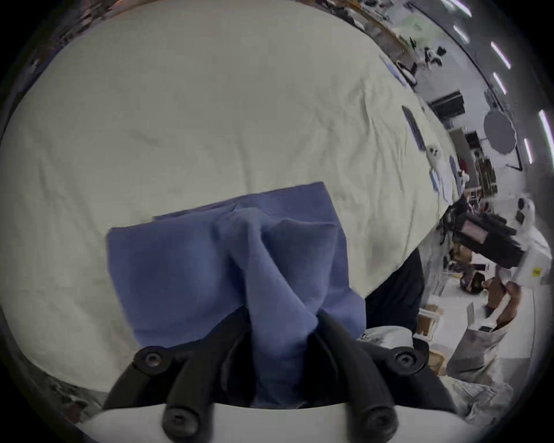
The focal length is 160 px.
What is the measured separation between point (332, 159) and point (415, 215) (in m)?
0.280

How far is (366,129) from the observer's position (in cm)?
25.0

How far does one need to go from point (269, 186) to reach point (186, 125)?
0.373 ft

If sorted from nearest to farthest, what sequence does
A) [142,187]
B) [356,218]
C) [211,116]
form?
[142,187] < [211,116] < [356,218]

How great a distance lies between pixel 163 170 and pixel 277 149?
0.124 meters

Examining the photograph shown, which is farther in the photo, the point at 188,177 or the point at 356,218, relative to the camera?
the point at 356,218

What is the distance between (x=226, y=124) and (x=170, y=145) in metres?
0.064

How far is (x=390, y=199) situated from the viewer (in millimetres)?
262

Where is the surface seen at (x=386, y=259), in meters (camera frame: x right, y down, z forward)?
(0.200, 0.068, 0.254)

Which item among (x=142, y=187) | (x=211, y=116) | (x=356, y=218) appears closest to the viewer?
(x=142, y=187)

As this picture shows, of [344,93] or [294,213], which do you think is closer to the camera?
[294,213]

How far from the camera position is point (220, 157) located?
0.494 feet

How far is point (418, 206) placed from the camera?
0.314m

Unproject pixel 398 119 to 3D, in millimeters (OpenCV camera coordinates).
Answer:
(340, -289, 320)

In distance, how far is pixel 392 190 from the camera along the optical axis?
0.267 meters

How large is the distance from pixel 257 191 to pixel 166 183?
90 mm

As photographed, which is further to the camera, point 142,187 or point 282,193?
point 282,193

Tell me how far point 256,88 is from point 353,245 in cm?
25.5

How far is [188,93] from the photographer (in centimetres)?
13.6

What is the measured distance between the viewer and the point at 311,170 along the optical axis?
19.2cm

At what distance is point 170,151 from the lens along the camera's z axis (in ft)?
0.427

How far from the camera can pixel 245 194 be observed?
159 millimetres

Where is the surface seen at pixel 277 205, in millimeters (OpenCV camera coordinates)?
(0, -17, 171)
